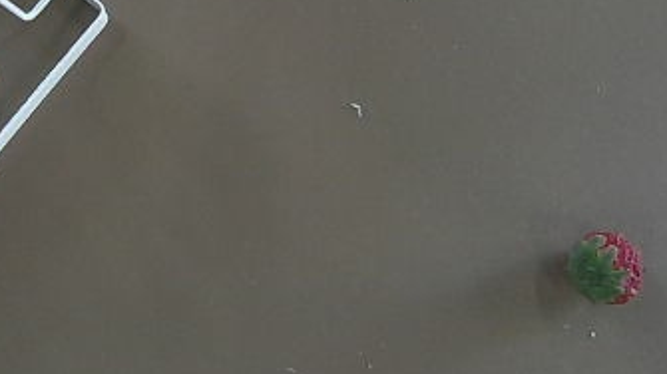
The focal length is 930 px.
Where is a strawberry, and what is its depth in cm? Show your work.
Position in the image: (604, 263)
Edges: (604, 231), (604, 301)
Size in pixels = 301 - 231 = 70 px
True size: about 3.0 cm
Distance from the camera = focal length * true size / size in pixels = 930 * 3.0 / 70 = 39.9 cm
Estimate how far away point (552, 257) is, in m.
0.43
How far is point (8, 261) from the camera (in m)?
0.42
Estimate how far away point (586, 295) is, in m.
0.42
